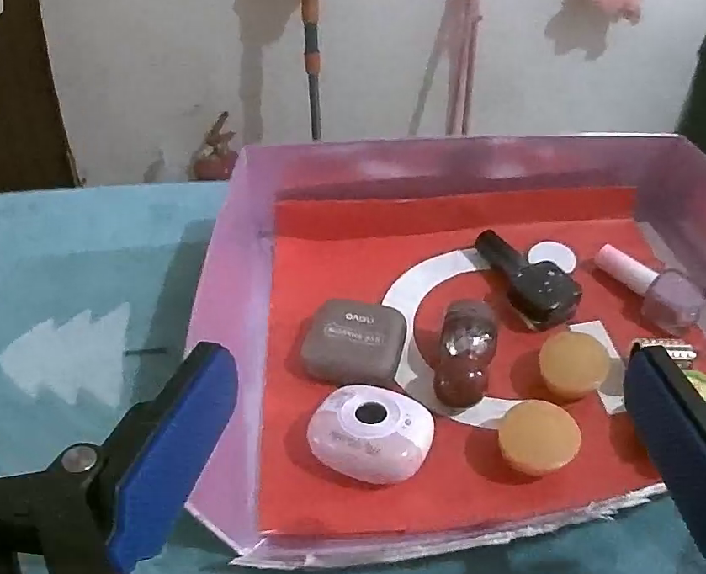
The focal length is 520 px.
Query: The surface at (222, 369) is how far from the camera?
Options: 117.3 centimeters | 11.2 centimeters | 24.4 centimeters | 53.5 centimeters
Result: 11.2 centimeters
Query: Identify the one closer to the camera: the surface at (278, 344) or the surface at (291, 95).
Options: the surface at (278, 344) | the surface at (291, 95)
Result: the surface at (278, 344)
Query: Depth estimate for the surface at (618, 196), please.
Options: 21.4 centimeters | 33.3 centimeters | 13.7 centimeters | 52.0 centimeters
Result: 33.3 centimeters
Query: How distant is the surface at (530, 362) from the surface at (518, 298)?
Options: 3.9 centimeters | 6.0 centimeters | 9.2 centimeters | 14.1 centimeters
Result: 3.9 centimeters
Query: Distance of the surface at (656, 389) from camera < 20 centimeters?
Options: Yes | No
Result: Yes
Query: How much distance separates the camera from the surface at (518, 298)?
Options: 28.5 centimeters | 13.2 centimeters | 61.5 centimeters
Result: 28.5 centimeters
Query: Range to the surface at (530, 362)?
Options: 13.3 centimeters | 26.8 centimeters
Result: 26.8 centimeters
